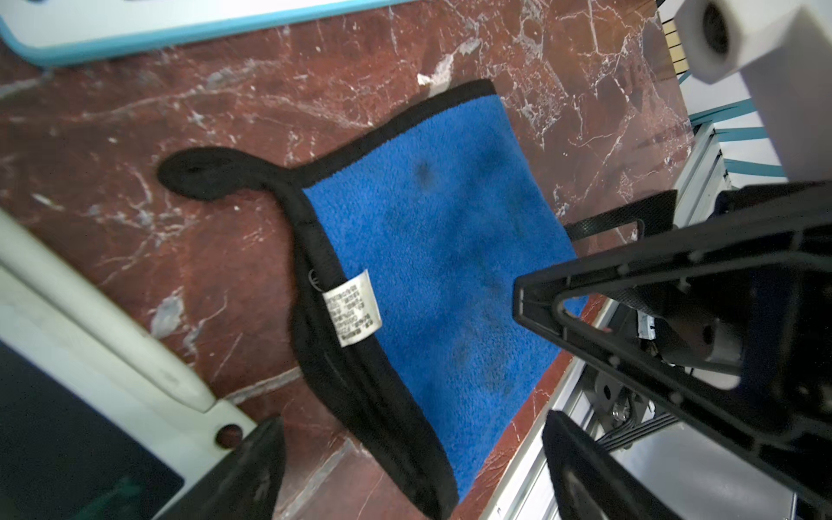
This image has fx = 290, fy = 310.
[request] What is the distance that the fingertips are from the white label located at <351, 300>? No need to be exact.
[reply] 5 cm.
